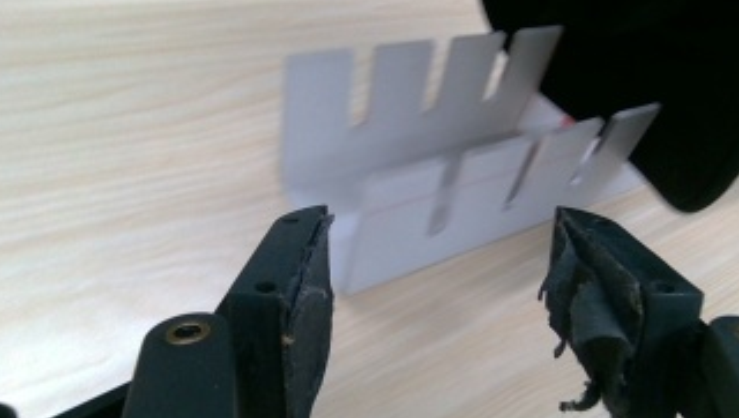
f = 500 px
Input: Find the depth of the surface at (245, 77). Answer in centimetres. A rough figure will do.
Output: 29
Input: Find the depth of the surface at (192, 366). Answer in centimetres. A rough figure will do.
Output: 6
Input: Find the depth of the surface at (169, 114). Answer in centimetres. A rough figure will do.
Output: 26
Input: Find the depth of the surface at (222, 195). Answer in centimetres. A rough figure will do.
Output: 23
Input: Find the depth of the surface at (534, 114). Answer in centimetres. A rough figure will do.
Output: 28
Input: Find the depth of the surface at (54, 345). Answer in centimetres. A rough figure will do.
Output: 17
